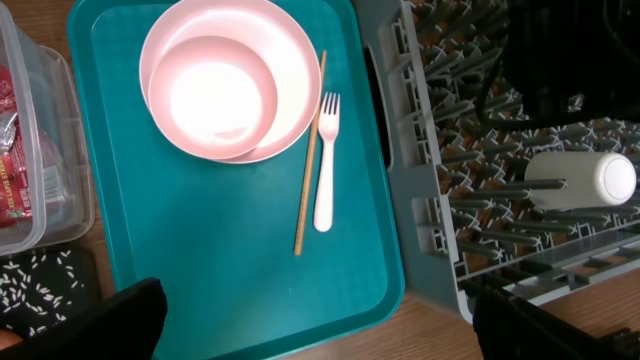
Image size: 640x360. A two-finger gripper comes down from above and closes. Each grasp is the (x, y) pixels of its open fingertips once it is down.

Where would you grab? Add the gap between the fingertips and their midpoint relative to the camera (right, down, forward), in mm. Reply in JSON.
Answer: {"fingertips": [[507, 224], [517, 248]], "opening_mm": 32, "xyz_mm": [227, 66, 382]}

